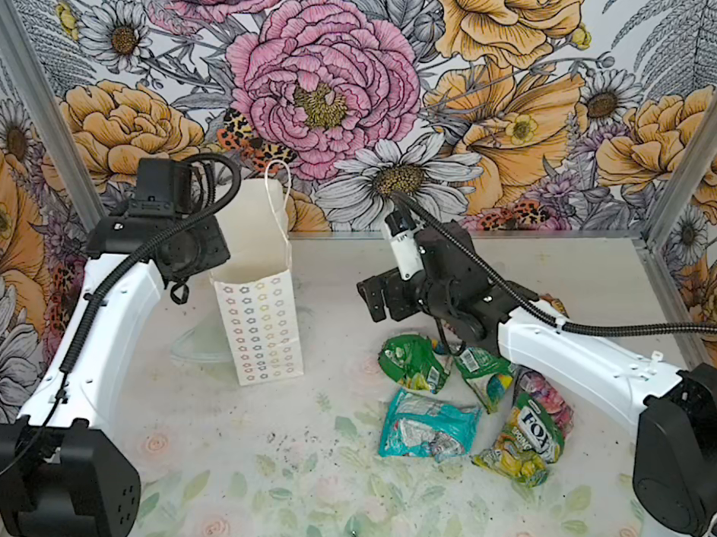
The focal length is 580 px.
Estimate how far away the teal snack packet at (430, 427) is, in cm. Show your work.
Physical size ~ 9.7 cm
Opposite edges: (423, 457), (437, 397)
Apparent size = sqrt((437 - 423)**2 + (457 - 397)**2) = 62 px
Depth = focal length * physical size / apparent size = 580 * 9.7 / 62 = 90.7 cm
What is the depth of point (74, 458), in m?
0.44
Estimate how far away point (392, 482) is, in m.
0.90
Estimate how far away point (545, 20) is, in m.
0.93
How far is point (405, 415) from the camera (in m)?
0.92
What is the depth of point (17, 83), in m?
0.95
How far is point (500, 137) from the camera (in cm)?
109.4
